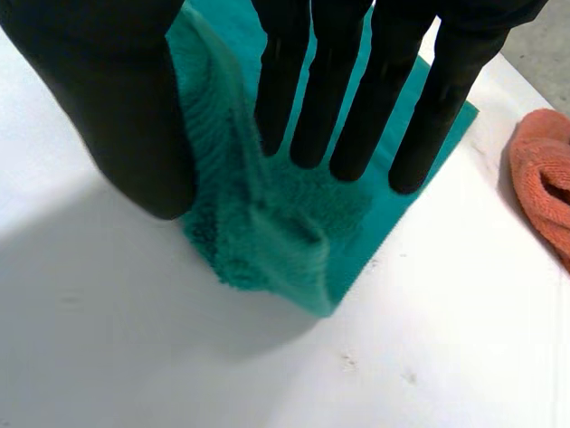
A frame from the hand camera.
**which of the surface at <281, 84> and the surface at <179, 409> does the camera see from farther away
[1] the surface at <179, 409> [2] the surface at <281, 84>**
2

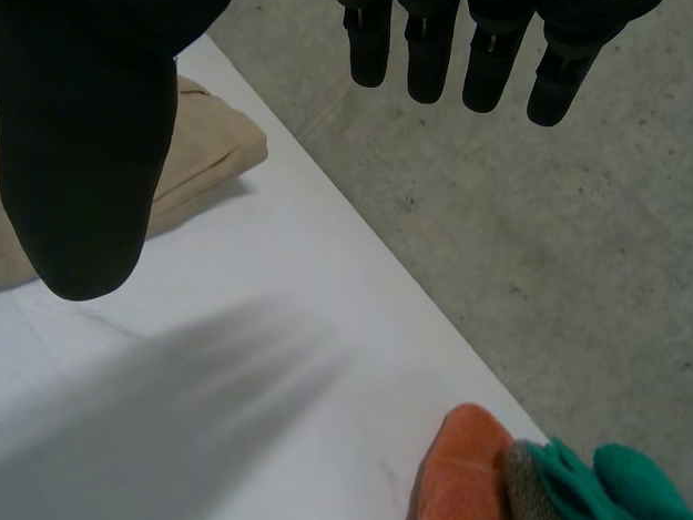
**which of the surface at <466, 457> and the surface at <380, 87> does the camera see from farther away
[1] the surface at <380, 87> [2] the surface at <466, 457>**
1

